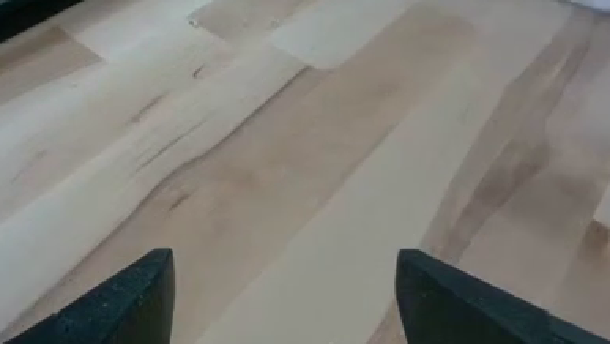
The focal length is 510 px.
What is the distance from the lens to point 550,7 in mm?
329

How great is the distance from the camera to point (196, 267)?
18.5 cm

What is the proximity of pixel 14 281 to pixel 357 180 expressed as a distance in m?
0.140

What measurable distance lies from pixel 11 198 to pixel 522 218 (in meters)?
0.208

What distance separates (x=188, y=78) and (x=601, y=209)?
193 mm

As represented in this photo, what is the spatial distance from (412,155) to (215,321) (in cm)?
11.6

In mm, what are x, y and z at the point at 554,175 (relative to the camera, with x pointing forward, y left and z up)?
(239, -108, -2)

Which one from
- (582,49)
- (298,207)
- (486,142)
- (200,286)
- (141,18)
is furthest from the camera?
(582,49)

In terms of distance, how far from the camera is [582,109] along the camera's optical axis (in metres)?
0.271

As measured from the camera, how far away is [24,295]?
0.168m

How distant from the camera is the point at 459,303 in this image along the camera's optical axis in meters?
0.084

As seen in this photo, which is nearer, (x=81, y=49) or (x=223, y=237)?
(x=223, y=237)

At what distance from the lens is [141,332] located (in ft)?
0.259

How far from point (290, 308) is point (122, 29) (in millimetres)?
178

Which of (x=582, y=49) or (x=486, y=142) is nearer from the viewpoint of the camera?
(x=486, y=142)

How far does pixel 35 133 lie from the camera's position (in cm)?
21.4

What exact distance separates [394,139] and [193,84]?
9.9cm

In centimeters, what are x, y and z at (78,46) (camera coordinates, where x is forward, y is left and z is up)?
(25.3, 11.8, 6.5)

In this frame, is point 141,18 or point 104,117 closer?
point 104,117

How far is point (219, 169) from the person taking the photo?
216mm

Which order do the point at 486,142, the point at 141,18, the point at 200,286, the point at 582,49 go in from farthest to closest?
the point at 582,49
the point at 141,18
the point at 486,142
the point at 200,286

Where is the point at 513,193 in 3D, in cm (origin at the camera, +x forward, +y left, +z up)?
(22.9, -8.7, -0.9)

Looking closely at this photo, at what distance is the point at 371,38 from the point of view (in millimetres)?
287
